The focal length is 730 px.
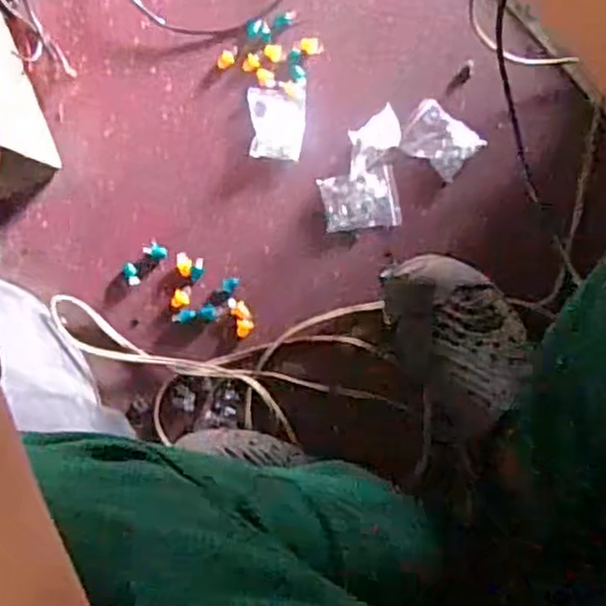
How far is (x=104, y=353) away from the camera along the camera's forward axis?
76.3 cm

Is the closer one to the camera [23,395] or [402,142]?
[23,395]

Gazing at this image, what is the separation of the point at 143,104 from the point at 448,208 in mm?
340

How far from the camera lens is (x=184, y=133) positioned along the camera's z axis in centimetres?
76.1

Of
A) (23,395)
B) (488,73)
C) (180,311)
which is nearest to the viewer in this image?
(23,395)

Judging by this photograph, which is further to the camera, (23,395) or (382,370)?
(382,370)

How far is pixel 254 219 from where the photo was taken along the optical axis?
75.1 centimetres

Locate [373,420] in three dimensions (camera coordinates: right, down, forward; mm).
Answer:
(68, 114, 731)

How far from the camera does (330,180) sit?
742 millimetres

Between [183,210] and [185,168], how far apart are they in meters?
0.044

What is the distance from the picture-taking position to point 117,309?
75.9cm

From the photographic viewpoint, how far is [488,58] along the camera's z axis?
0.682 meters

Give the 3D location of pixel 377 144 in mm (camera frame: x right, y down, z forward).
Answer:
(75, -161, 732)

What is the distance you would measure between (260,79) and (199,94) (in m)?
0.068

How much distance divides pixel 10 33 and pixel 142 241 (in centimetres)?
27.1

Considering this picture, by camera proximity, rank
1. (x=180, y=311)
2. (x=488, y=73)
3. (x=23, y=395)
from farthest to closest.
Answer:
(x=180, y=311) > (x=488, y=73) > (x=23, y=395)

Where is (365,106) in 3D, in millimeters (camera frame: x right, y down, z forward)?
(64, -201, 735)

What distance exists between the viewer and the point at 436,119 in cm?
71.1

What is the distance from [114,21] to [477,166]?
1.357 ft

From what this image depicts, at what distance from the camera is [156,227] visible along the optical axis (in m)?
0.764

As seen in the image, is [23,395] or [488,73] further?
[488,73]

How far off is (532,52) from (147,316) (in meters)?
0.452

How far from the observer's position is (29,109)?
769 mm
